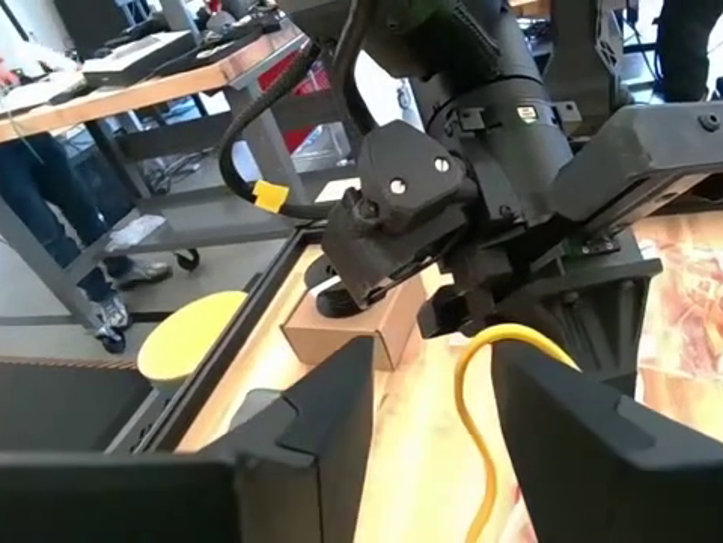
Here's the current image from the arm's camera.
### Tell me the end-effector-frame translation to the yellow strip at <267, 193>.
left by 65 millimetres; up by 17 millimetres; forward by 113 millimetres

### What's the lateral misalignment of the small box at <318, 334> relative to the jaws?
left by 80 millimetres

### Looking at this photo, what's the depth of the small box at <318, 334>?
447 millimetres

